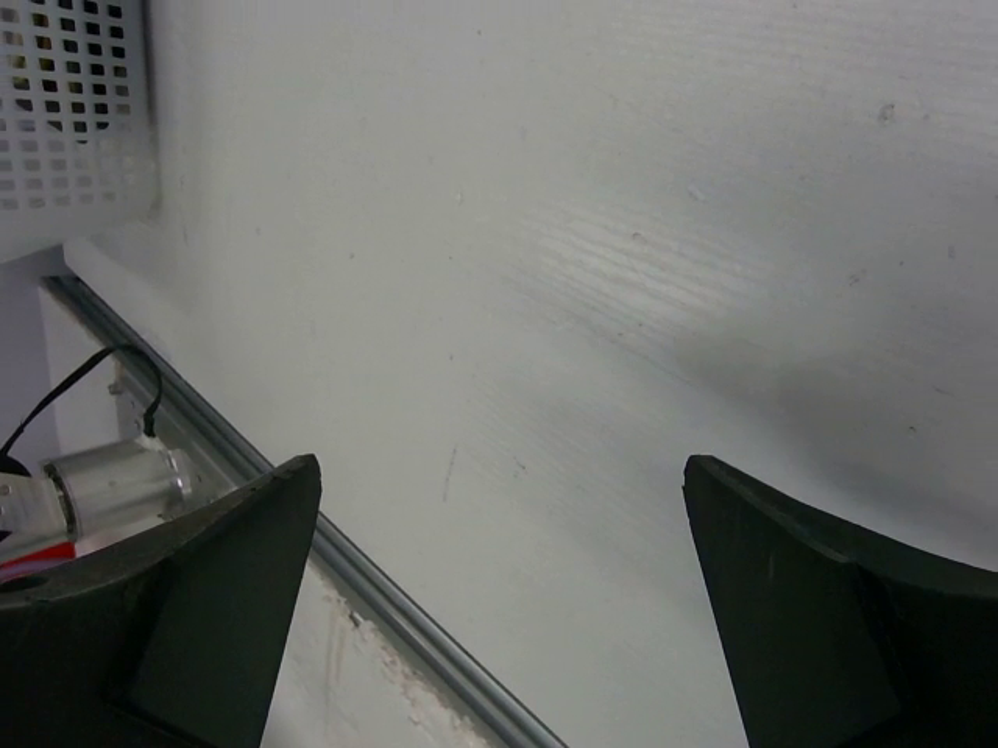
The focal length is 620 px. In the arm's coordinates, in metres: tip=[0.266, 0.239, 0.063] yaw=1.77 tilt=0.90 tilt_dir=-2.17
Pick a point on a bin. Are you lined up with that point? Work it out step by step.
Bin: pixel (78, 109)
Going straight down, the gripper lands at: (649, 405)
Gap right in the picture ≈ -0.335 m
Gap up in the picture ≈ 0.126 m
Picture right, in the arm's axes = (cos(yaw), sin(yaw)) = (cos(1.77), sin(1.77)) = (-0.198, 0.980)
Picture up, in the arm's axes = (-sin(yaw), cos(yaw)) = (-0.980, -0.198)
Move = gap right × picture right + gap up × picture up = -0.335 × (-0.198, 0.980) + 0.126 × (-0.980, -0.198) = (-0.057, -0.353) m
Goal = tip + move = (0.266, 0.239) + (-0.057, -0.353) = (0.209, -0.114) m
Distance to move = √((-0.057)² + (-0.353)²) = 0.358 m
Lined up (within 0.02 m)? 0.358 ≥ 0.02, so no
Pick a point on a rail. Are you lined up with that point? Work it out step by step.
Rail: pixel (390, 600)
Going straight down, the gripper lands at: (649, 405)
Gap right in the picture ≈ -0.150 m
Gap up in the picture ≈ -0.140 m
Picture right, in the arm's axes = (cos(yaw), sin(yaw)) = (cos(1.77), sin(1.77)) = (-0.198, 0.980)
Picture up, in the arm's axes = (-sin(yaw), cos(yaw)) = (-0.980, -0.198)
Move = gap right × picture right + gap up × picture up = -0.150 × (-0.198, 0.980) + (-0.140) × (-0.980, -0.198) = (0.167, -0.119) m
Goal = tip + move = (0.266, 0.239) + (0.167, -0.119) = (0.433, 0.120) m
Distance to move = √(0.167² + (-0.119)²) = 0.205 m
Lined up (within 0.02 m)? 0.205 ≥ 0.02, so no
